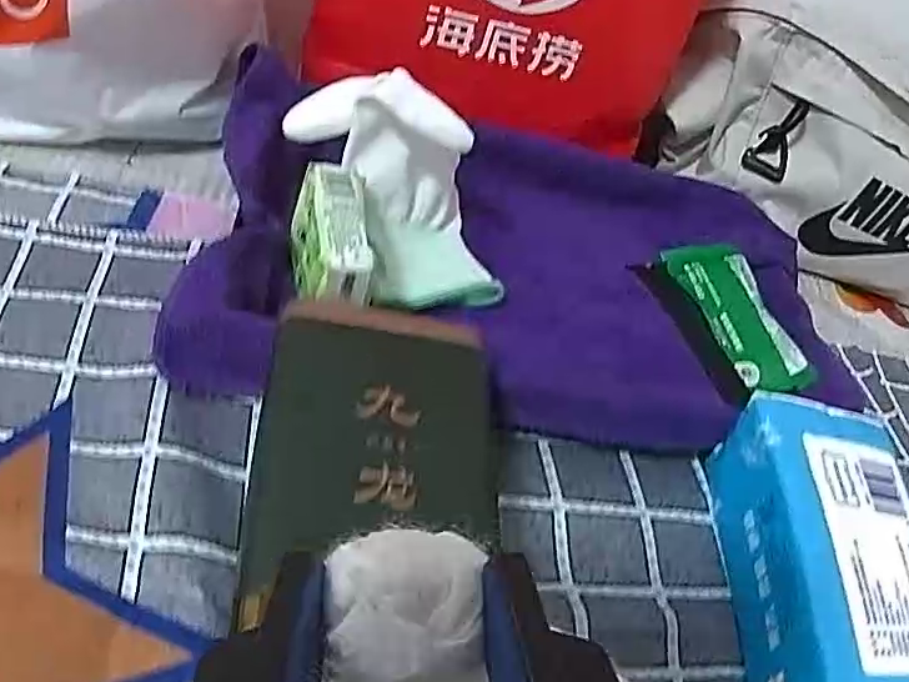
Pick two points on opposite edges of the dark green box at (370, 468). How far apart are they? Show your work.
Physical size ≈ 8.0 cm
Opposite edges: (251, 464), (498, 473)
Apparent size = √((498 − 251)² + (473 − 464)²) = 247 px
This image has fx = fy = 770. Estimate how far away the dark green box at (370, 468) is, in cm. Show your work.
Depth = focal length × physical size ÷ apparent size = 770 × 8.0 ÷ 247 = 24.9 cm
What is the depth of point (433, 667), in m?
0.11
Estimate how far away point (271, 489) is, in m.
0.23
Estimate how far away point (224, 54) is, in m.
0.39
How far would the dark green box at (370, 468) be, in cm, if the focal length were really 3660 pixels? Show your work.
Depth = focal length × physical size ÷ apparent size = 3660 × 8.0 ÷ 247 = 118.5 cm
